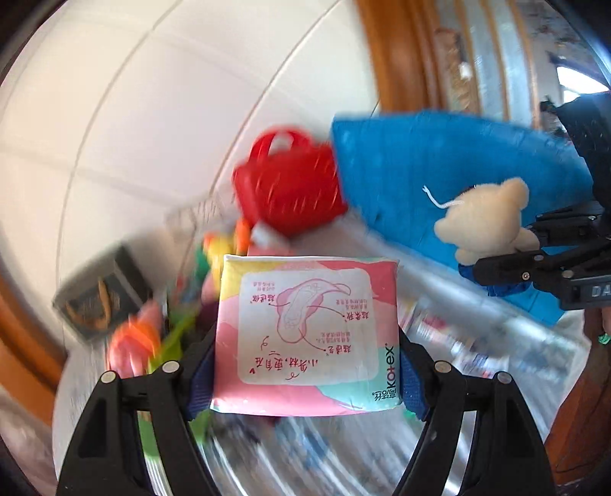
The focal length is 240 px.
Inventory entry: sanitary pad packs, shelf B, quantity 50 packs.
What's the distance to pixel x=481, y=370 from the camera position? Answer: 23 centimetres.
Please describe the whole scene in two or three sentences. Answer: A black gripper holds a pink Kotex package in front of a cluttered, light-coloured surface with a pale panelled backdrop. Behind it are a red item with a handle, a large blue item and various colourful objects, all somewhat blurred. At the right, another black gripper holds a small cream-coloured plush toy.
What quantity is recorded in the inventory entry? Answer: 50 packs
I'd like to know how much farther the blue bag at x=458, y=171 is than the point at x=344, y=458 from where the camera is. Answer: 5 centimetres.
Could you check which is nearer to the camera, the red toy basket at x=291, y=183 or the pink sanitary pad pack at x=305, y=336? Answer: The pink sanitary pad pack.
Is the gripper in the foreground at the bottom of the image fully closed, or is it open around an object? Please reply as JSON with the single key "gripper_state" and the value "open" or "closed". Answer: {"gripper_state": "open"}
Which has the larger depth value, pixel x=347, y=210 or pixel x=227, y=155? Answer: Pixel x=347, y=210.
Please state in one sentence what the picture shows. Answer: The picture shows a pink package held between black gripper fingers above a cluttered surface, while a second gripper at the right holds a plush toy.
